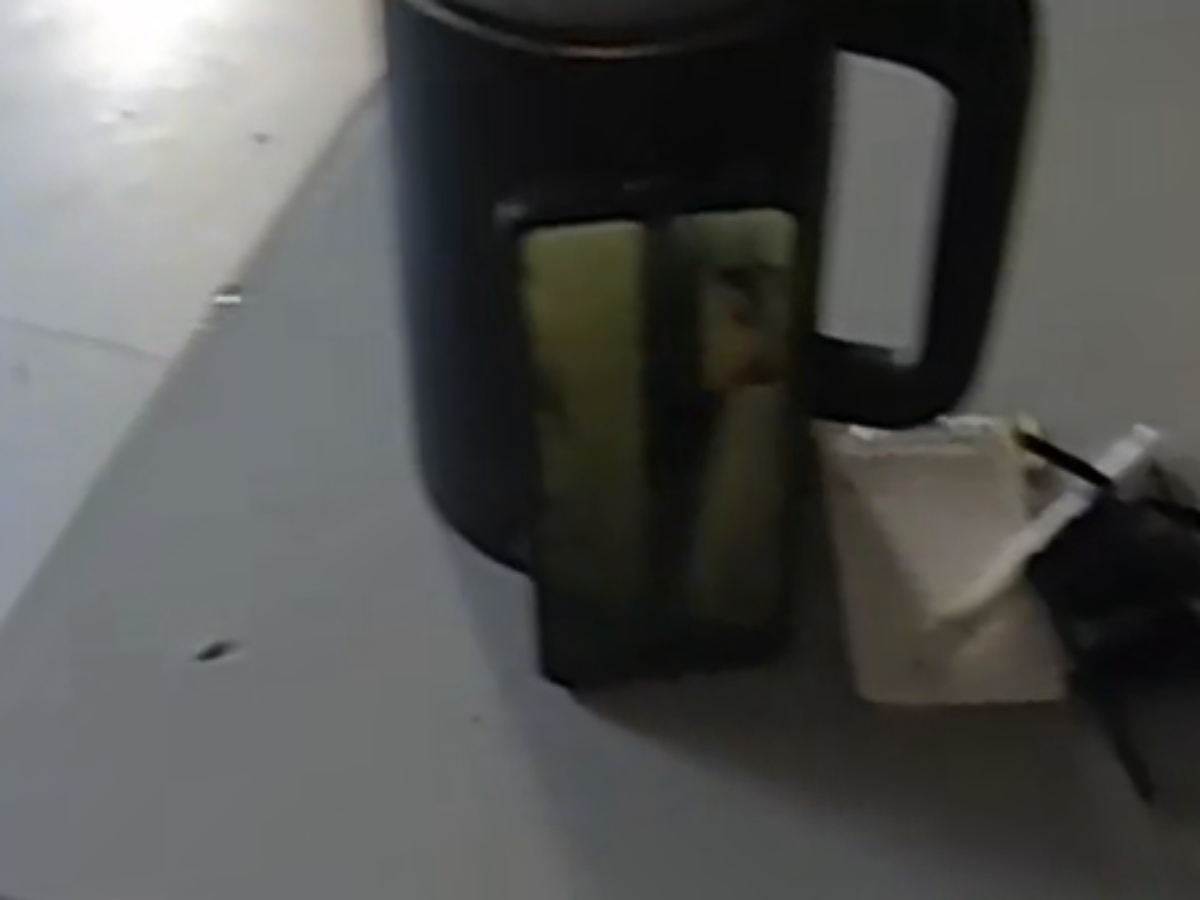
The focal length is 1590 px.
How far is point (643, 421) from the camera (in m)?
0.439
